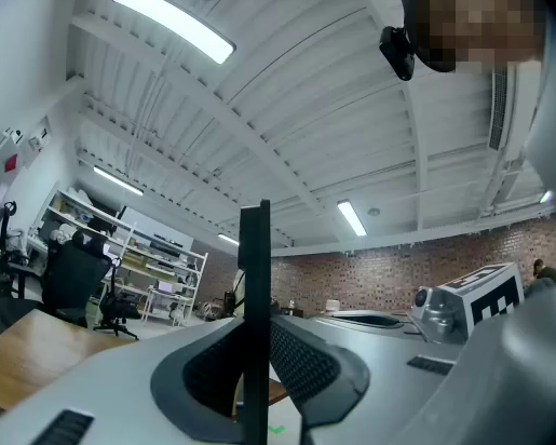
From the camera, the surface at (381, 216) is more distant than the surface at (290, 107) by 1.39 meters.
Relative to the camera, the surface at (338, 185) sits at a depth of 2.53 meters.
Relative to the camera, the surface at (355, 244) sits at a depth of 3.52 meters.
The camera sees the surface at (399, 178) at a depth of 2.17 meters.
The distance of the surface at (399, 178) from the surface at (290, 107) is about 1.89 meters.
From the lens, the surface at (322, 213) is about 3.01 meters away.
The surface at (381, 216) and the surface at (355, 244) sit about 0.87 meters from each other.
